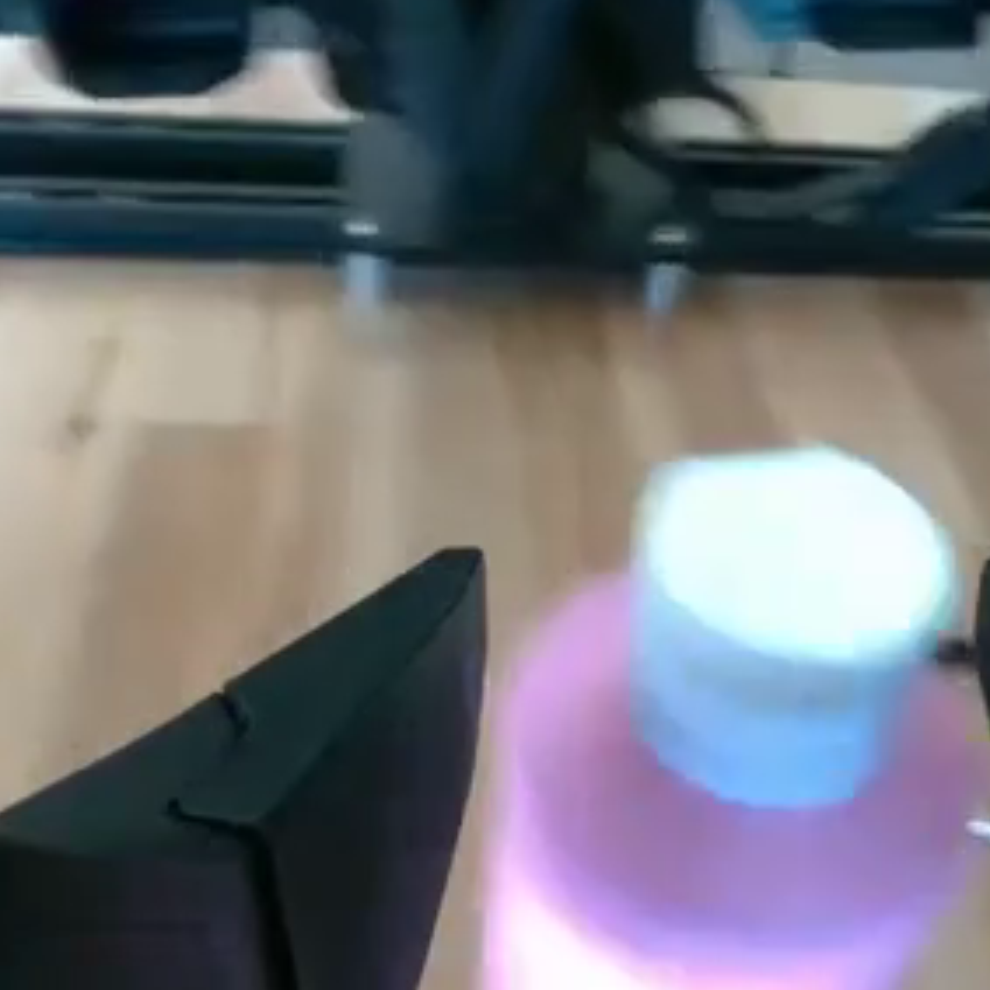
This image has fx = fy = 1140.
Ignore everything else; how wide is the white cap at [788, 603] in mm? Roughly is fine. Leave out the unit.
27
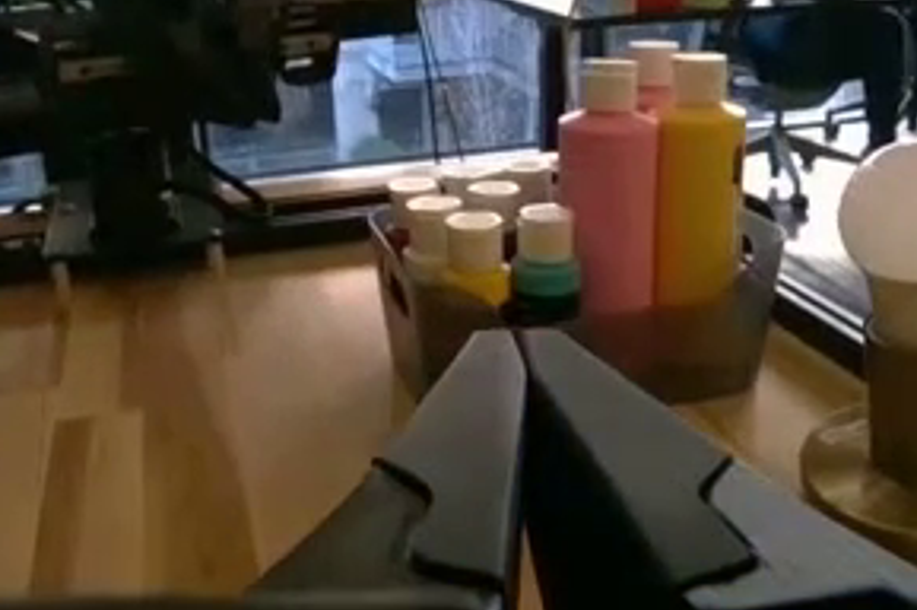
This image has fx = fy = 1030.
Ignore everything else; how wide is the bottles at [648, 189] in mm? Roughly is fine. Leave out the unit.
47
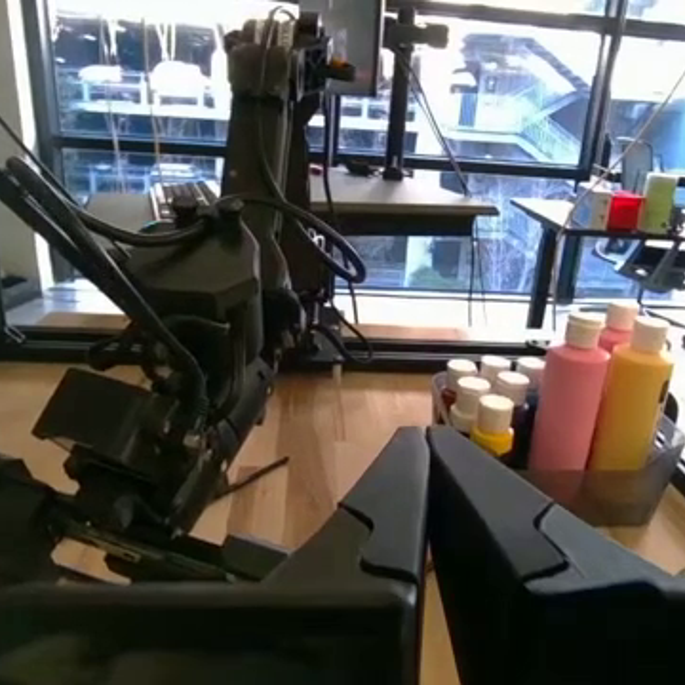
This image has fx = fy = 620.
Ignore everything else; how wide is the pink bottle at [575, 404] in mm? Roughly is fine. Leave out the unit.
47
